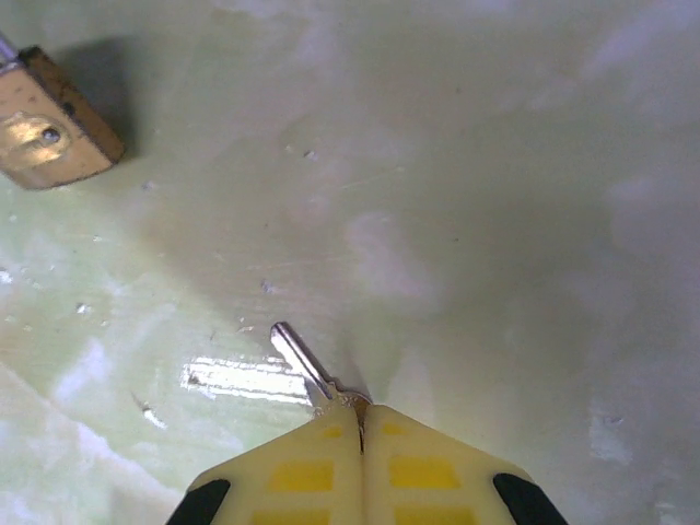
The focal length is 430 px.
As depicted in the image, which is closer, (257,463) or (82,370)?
(257,463)

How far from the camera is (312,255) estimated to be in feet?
0.315

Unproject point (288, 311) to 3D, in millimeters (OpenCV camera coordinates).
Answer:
(-15, 11, 99)

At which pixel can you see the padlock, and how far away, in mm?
(49, 131), 89 mm

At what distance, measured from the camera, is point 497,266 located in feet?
0.285

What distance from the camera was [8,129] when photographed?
8.8cm

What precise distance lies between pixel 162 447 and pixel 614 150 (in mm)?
125

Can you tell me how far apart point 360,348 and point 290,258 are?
2.6 cm

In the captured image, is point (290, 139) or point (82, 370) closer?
point (290, 139)

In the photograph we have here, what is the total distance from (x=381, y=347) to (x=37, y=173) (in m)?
0.088

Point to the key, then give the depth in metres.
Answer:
(304,359), 0.099 metres

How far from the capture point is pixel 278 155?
95 mm

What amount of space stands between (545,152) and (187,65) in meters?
0.081

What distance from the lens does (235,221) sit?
0.100m

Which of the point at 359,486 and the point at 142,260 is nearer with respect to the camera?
the point at 359,486

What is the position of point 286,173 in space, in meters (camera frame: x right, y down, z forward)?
(-0.015, -0.020, 0.095)

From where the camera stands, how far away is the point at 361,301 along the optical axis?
94mm

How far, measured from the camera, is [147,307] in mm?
108

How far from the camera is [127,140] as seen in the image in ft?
0.341
